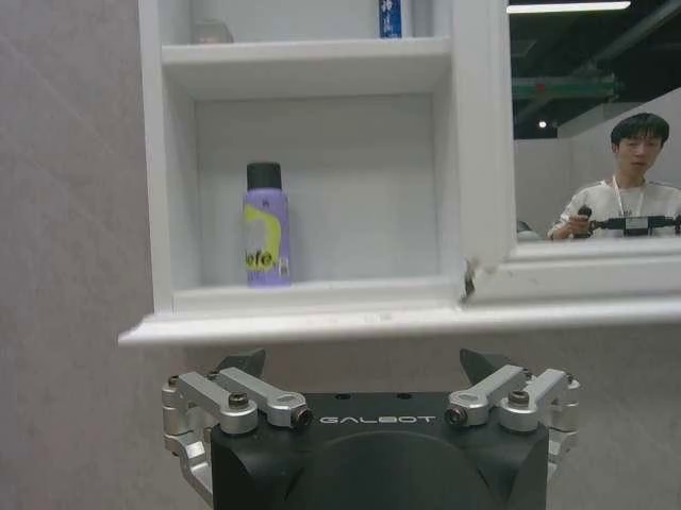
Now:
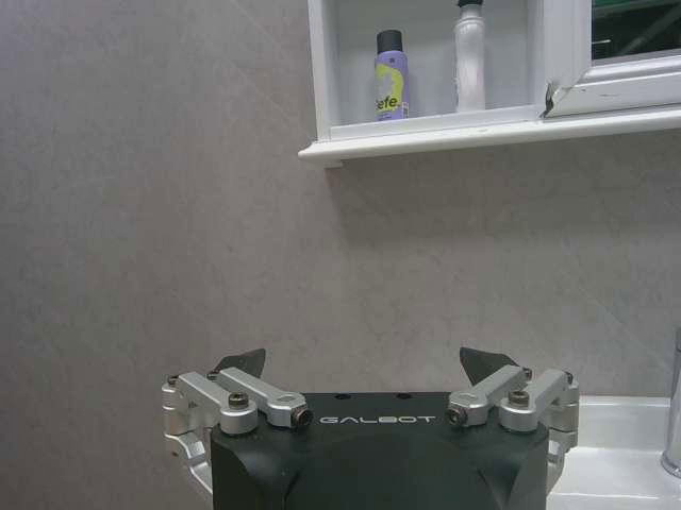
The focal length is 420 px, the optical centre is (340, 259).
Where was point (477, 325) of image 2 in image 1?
out of view
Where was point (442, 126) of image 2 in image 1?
[331, 306]
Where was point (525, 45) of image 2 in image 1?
[433, 187]
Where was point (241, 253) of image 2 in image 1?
[47, 437]
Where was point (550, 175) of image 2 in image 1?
[464, 343]
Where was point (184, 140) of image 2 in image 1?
out of view
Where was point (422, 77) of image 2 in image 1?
[310, 213]
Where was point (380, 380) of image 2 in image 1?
out of view
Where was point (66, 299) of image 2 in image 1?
out of view
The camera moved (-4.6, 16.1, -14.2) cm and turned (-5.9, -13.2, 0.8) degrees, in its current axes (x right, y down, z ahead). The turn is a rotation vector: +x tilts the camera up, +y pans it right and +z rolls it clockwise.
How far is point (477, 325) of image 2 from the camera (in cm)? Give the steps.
Same point in image 1: out of view, so can't triangulate
Estimated depth ~ 62.4 cm
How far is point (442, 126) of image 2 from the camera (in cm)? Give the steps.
Same point in image 1: (331, 306)
Lens distortion: small
Without the rotation = (331, 306) rotated by (5.9, 13.2, -0.8) degrees = (429, 262)
Shift in y = 262 - 126 = 136 px
Pixels from centre = 262 - 259 = 3 px
Depth = (focal length * move down - pixels from centre * move ahead) / shift = (420 * 16.1 - 3 * (-14.2)) / 136 = (6762 - (-42.6)) / 136 = 6804.6 / 136 = 50.0 cm
